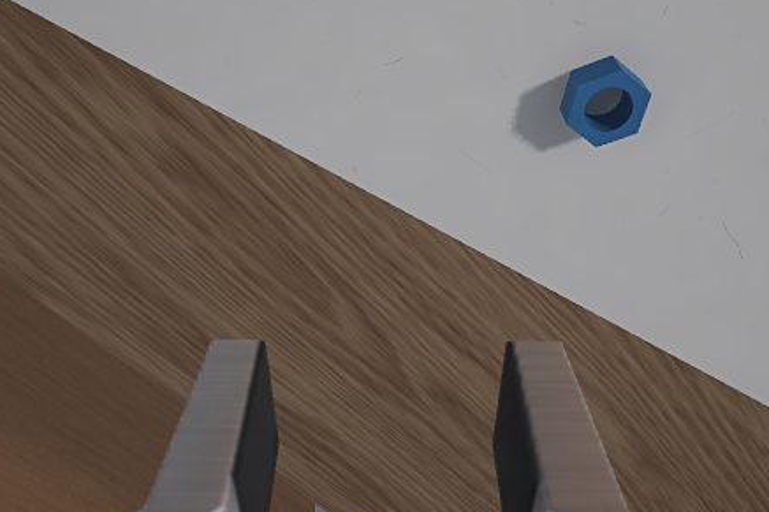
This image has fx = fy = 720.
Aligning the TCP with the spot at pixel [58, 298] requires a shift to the left.
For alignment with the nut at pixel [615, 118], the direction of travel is right.
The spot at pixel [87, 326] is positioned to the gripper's left.
